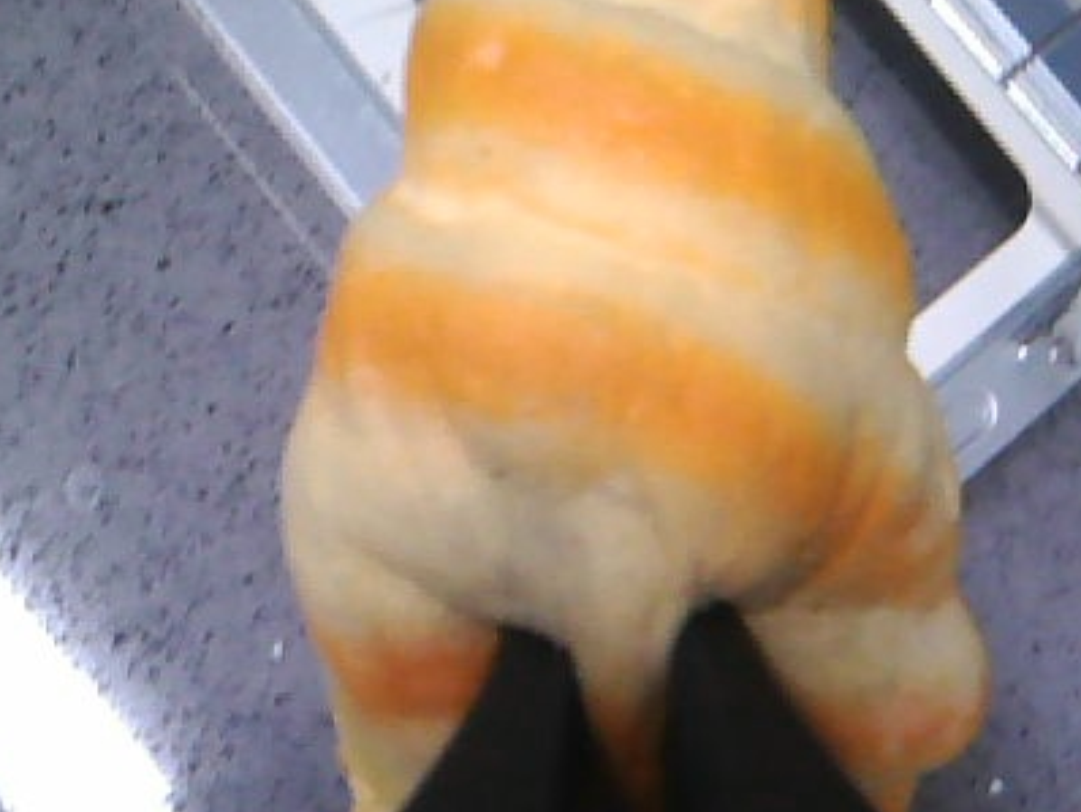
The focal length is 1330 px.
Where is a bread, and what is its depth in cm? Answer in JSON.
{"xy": [612, 395], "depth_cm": 10.9}
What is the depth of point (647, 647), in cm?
10.9
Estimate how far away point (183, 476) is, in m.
0.291
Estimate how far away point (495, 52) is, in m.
0.119
